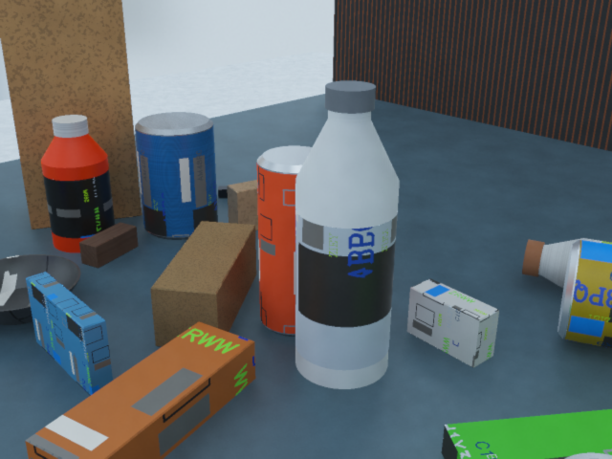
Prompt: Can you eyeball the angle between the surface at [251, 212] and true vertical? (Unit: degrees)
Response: 0

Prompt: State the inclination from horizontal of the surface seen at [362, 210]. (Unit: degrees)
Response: 90

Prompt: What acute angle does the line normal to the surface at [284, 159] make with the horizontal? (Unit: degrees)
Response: 90

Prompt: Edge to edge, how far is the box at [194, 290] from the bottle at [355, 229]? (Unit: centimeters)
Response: 5

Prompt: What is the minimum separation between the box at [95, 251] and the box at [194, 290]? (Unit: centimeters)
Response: 8

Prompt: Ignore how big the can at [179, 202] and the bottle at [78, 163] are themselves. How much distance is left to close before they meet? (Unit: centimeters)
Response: 3

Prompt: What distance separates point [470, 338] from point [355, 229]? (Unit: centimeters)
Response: 13

